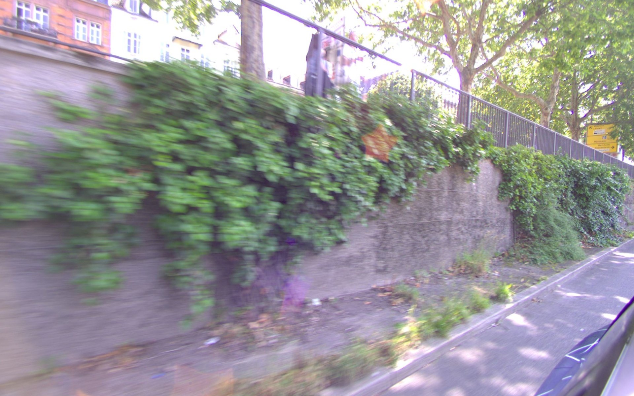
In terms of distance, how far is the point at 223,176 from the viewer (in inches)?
105

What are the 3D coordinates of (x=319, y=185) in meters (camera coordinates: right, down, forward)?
(0.06, -0.07, 2.97)

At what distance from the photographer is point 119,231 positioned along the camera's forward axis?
2316mm

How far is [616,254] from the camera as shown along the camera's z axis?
882 centimetres

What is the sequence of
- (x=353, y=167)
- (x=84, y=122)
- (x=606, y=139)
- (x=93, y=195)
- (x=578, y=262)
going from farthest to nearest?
(x=606, y=139), (x=578, y=262), (x=353, y=167), (x=84, y=122), (x=93, y=195)

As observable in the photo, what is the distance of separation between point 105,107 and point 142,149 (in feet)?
1.59

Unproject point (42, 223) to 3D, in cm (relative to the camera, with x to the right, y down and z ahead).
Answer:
(-181, 19, 219)

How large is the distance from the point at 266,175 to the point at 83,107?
1.38 m

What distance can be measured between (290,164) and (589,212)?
11862mm

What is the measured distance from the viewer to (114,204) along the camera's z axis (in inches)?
97.1

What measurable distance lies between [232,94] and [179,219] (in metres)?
1.10

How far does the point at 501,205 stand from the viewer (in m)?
7.25

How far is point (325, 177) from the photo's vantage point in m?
3.03

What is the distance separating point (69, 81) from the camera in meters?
2.28

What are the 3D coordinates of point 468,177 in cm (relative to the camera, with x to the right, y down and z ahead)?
(292, -30, 614)

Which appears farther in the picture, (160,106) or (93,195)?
(160,106)

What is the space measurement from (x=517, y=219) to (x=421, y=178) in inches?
182

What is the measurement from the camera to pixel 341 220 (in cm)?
344

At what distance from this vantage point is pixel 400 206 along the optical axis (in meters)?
4.88

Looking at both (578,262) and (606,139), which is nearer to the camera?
(578,262)

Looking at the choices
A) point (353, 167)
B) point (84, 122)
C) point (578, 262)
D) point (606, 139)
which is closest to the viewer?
point (84, 122)

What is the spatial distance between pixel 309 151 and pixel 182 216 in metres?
1.26

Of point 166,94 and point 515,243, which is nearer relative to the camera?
point 166,94
